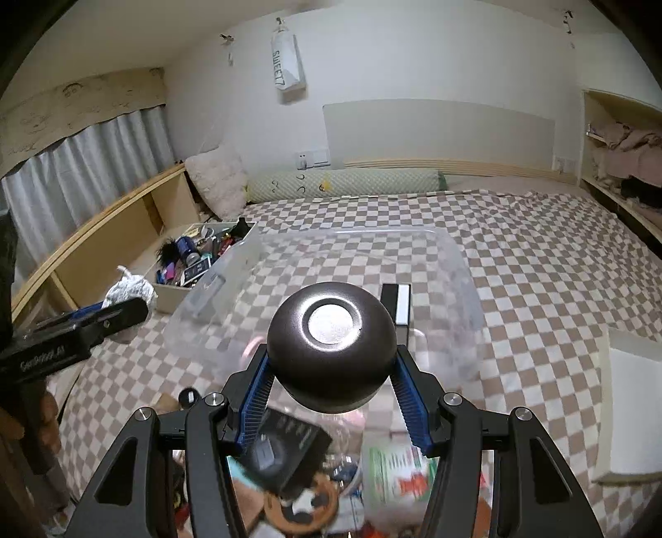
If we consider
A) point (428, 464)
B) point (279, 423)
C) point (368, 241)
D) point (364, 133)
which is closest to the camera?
point (428, 464)

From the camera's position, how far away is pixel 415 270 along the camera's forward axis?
60.1cm

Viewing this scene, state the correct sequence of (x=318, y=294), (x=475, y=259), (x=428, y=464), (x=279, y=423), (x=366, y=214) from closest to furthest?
(x=318, y=294) → (x=428, y=464) → (x=279, y=423) → (x=475, y=259) → (x=366, y=214)

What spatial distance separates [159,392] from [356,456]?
1.360 ft

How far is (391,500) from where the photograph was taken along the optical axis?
17.2 cm

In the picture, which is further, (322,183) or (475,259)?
(322,183)

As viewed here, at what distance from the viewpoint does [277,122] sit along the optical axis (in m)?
0.990

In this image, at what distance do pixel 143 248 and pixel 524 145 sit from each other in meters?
1.849

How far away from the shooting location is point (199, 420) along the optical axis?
6.2 cm

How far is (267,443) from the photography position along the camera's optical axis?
0.883ft

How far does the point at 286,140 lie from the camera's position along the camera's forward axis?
105.1 cm

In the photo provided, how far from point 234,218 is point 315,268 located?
1.892 feet

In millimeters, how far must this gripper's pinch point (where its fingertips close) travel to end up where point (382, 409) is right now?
288

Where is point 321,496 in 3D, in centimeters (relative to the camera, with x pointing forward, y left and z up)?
(22.6, 1.5, -25.3)

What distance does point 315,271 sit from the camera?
2.169ft

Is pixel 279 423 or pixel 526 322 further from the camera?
pixel 526 322

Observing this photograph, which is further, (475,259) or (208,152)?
(208,152)

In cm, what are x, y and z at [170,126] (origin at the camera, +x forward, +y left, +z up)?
(100.6, 91.6, 88.5)

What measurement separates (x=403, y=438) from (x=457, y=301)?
21.0 cm

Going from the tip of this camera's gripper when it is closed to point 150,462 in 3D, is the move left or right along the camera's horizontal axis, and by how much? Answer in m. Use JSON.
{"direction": "left", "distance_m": 0.051}

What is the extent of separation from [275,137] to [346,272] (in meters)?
0.838

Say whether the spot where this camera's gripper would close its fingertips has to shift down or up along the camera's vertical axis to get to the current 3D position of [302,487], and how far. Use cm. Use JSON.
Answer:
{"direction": "down", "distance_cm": 21.2}

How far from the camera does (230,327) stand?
556 mm

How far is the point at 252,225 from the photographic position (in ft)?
2.360

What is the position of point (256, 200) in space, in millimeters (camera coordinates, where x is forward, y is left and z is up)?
(1109, 361, 392)

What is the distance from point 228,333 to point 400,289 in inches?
15.30

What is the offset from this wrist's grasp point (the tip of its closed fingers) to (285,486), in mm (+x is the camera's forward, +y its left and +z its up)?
(90, 55, -192)
